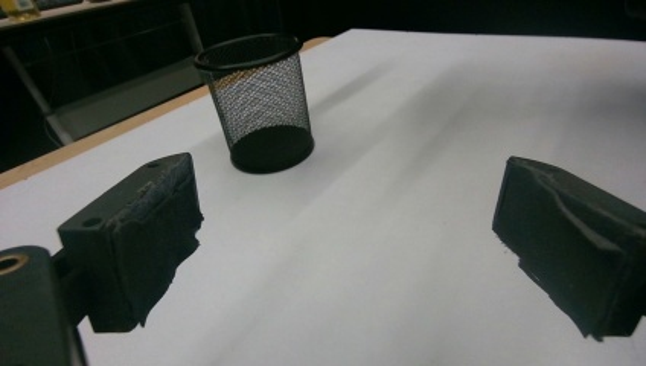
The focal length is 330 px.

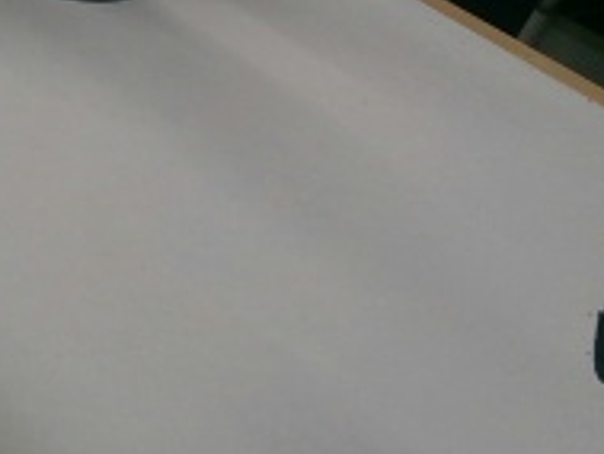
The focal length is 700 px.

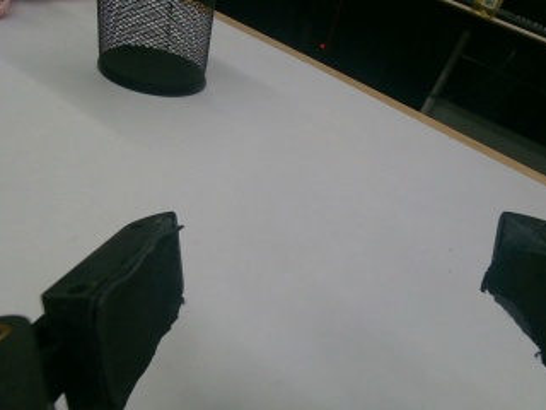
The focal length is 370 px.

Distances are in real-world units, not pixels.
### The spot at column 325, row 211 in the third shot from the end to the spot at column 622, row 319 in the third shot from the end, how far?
Around 194 mm.

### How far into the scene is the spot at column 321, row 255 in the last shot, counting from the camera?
Roughly 196 mm from the viewpoint.

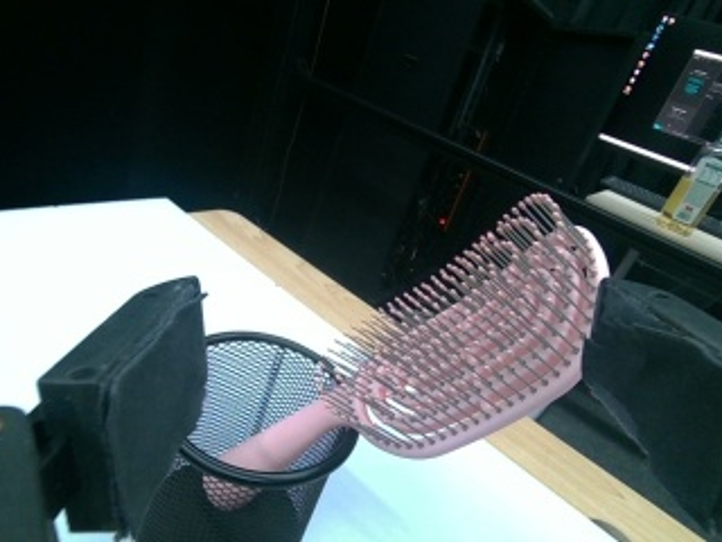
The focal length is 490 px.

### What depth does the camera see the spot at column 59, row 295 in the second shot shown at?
170 mm, roughly.

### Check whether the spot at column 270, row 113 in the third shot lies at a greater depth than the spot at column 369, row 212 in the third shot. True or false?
true

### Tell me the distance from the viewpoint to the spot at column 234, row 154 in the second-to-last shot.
About 252 mm.

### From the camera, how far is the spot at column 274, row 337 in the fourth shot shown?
248 mm or so.

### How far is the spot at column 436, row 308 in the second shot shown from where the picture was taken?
Maybe 223 mm.

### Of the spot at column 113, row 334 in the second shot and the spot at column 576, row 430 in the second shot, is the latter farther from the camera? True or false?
true

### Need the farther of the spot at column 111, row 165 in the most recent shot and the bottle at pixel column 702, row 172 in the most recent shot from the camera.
The spot at column 111, row 165 in the most recent shot is the farther one.

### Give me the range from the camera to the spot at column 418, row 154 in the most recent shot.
I'd estimate 1359 mm.

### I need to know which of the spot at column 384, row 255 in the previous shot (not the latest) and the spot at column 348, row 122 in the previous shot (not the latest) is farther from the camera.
The spot at column 348, row 122 in the previous shot (not the latest) is the more distant one.

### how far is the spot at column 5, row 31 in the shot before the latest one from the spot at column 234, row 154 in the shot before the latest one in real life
Around 219 mm.

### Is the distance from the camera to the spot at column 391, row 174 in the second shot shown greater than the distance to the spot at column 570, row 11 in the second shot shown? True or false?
false

